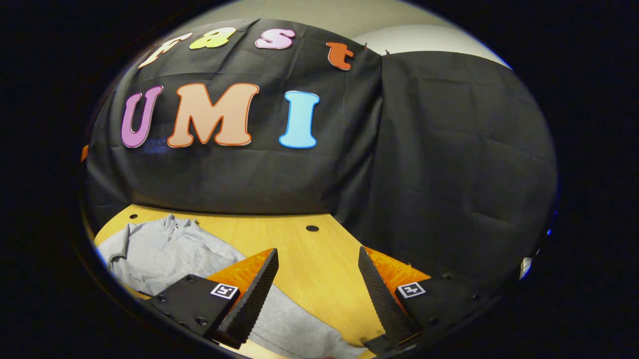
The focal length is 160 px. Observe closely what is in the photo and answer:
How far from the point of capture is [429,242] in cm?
56.8

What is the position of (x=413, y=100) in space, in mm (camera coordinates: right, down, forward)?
(483, -490, 618)

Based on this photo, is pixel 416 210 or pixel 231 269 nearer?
pixel 231 269

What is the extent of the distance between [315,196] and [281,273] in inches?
18.34

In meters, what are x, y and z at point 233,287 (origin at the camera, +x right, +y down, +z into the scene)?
(-0.050, 0.069, 0.063)

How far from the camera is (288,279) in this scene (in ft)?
1.09

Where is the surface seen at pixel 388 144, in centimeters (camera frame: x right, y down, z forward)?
(37.3, -23.9, 78.9)

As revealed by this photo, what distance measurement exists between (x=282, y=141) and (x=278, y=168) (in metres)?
0.14

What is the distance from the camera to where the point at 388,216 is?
0.79m

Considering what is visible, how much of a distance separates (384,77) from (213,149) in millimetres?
1061

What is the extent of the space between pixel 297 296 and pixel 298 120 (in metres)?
0.72

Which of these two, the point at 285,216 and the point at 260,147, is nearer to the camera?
the point at 260,147

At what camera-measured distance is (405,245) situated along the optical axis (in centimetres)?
68.0

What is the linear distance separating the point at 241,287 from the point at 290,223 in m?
0.60

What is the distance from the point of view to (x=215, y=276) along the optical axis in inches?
2.91

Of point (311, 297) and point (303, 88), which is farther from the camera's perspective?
point (303, 88)

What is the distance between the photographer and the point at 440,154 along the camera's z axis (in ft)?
1.78

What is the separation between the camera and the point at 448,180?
0.52 meters

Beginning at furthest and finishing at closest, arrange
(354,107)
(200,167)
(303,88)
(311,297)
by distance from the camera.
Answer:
(354,107), (303,88), (200,167), (311,297)

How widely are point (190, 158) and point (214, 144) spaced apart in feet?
0.43

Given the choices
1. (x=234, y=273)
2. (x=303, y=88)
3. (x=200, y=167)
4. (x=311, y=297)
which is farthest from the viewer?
(x=303, y=88)

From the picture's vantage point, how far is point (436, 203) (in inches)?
22.16

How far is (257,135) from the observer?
0.60 meters
